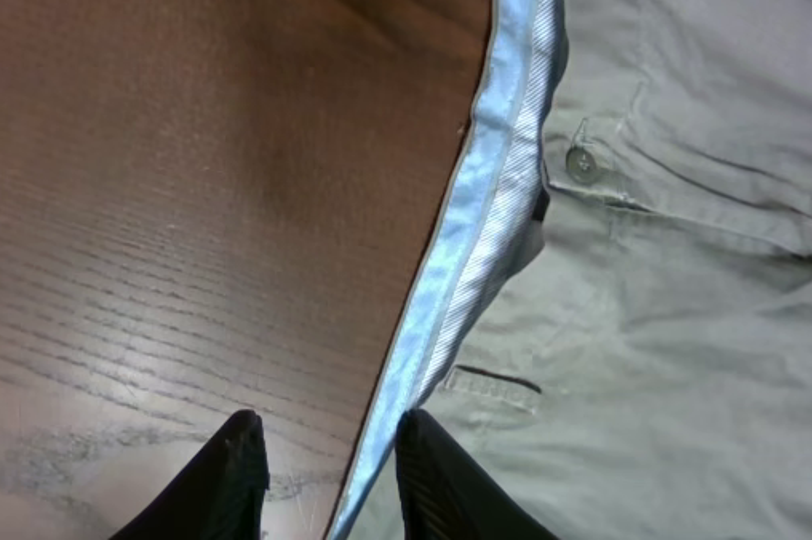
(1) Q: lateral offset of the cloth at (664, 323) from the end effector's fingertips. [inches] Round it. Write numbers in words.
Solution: right seven inches
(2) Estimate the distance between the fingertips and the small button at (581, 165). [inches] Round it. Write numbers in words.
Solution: eight inches
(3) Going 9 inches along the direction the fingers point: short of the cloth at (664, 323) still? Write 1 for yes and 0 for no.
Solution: 0
